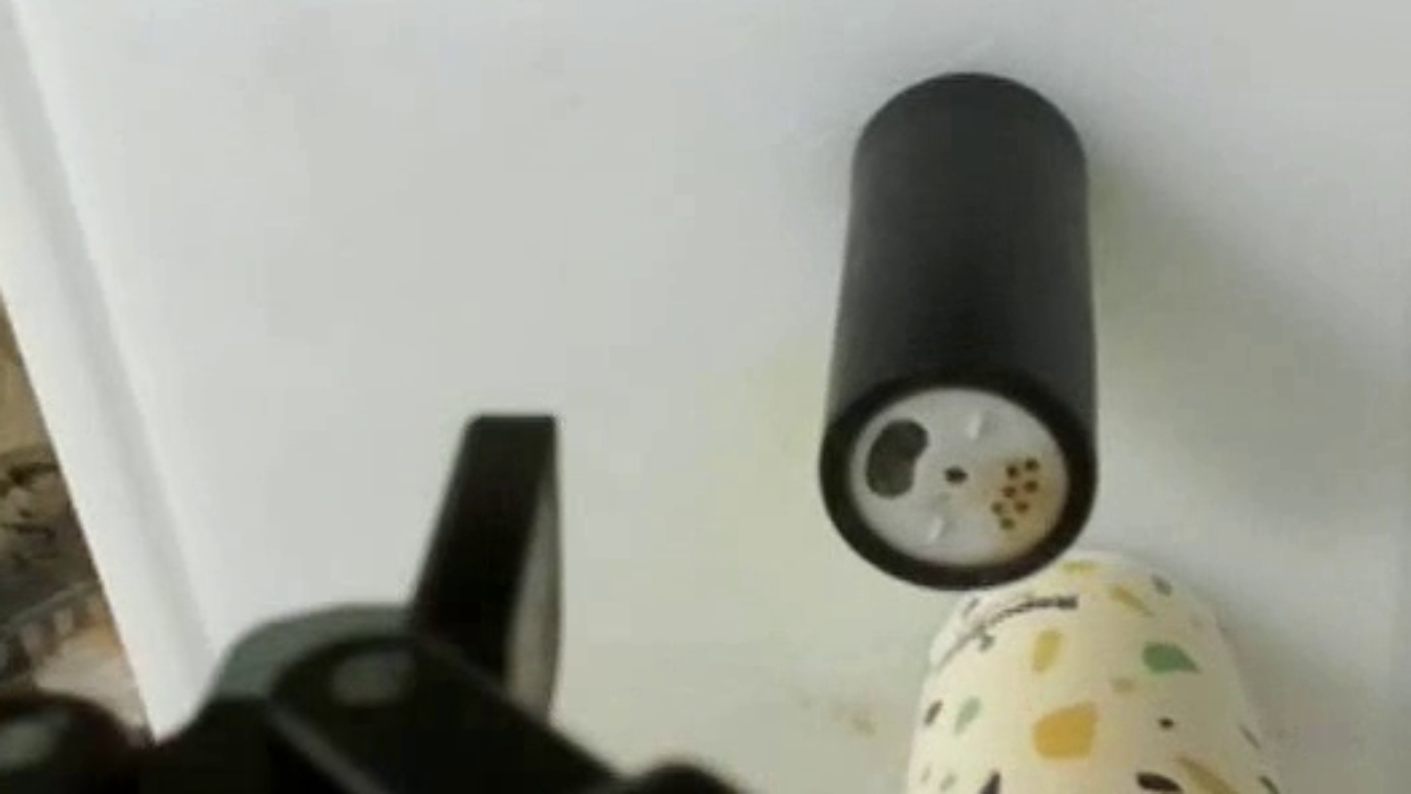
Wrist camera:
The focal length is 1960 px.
Prompt: How wide does the hand have to open to take the black cylindrical shaker at 966,255?
(A) 7.1 inches
(B) 4.2 inches
(C) 2.4 inches
(D) 1.4 inches
Response: D

Prompt: dist the cup at 1083,763 to the black cylindrical shaker at 966,255?
(A) 0.4 inches
(B) 0.9 inches
(C) 3.7 inches
(D) 1.8 inches
Response: C

